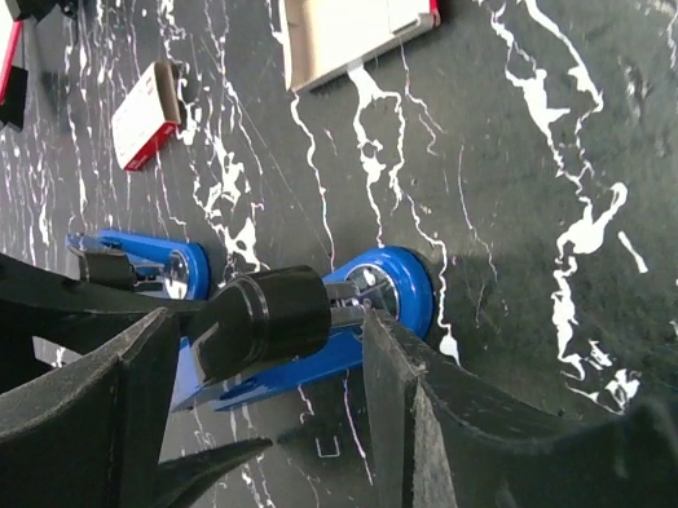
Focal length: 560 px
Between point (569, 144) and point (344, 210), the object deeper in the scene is point (344, 210).
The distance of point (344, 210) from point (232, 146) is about 8.8cm.
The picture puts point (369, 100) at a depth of 20.8cm.
